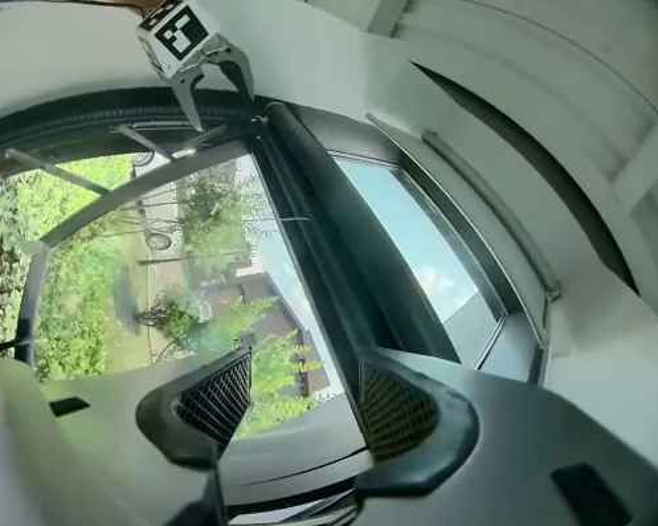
The distance from the camera to pixel (x=384, y=162) exceeds that to pixel (x=393, y=122) by 17.7 centimeters.
The depth at pixel (x=207, y=145) is 38.4 centimeters.
The depth at pixel (x=436, y=114) is 62.8 centimeters.
In camera coordinates, pixel (x=336, y=104) has a depth of 47.0 centimeters.
